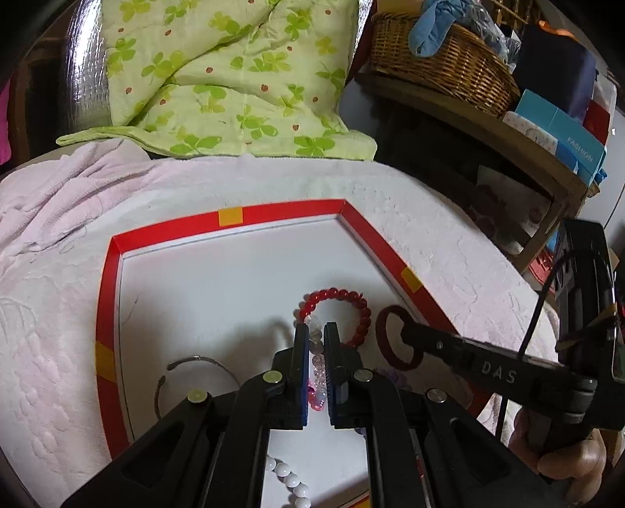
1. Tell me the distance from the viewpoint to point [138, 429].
The camera is 9.8 centimeters from point [138, 429].
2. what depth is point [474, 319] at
The camera is 24.3 centimeters from point [474, 319].
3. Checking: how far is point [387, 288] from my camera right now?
Roughly 23.3 centimeters.
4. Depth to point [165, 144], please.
I'd say 36.9 centimeters.
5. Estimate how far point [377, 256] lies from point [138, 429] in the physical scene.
About 26.7 centimeters apart.
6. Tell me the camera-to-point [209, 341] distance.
Looks like 15.7 centimeters.
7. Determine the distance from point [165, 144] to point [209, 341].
approx 43.1 centimeters
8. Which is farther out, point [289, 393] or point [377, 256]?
Farther: point [377, 256]
